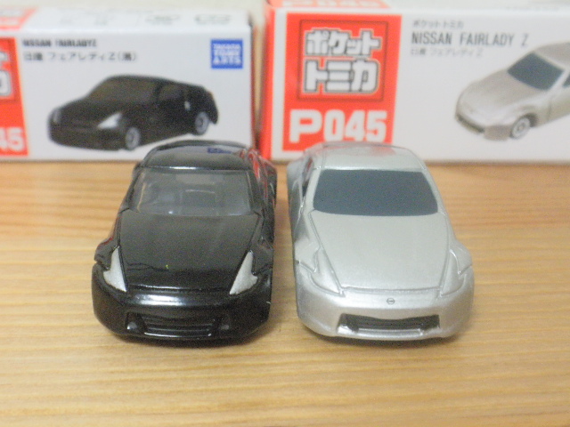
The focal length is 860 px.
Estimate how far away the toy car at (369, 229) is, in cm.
11.3
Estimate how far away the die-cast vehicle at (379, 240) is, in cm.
11.3
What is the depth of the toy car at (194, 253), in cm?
11.2
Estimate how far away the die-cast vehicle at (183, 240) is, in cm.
11.2
